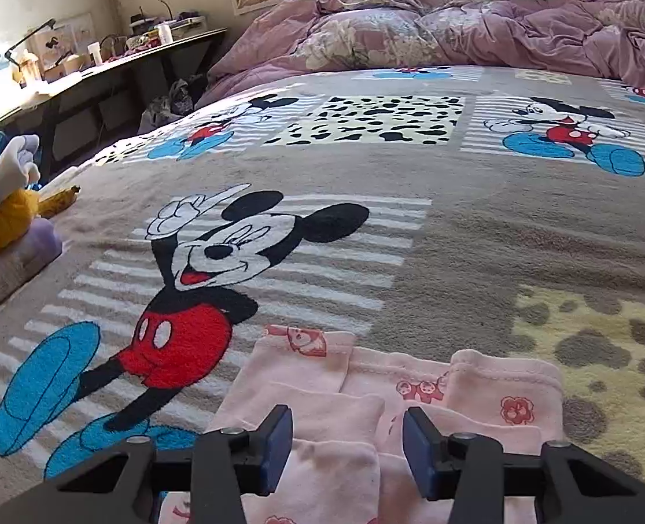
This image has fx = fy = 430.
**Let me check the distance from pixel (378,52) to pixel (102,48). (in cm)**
About 124.7 cm.

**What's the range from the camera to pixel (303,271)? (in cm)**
Depth: 31.0 cm.

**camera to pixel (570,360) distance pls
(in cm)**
Looks like 20.5 cm.

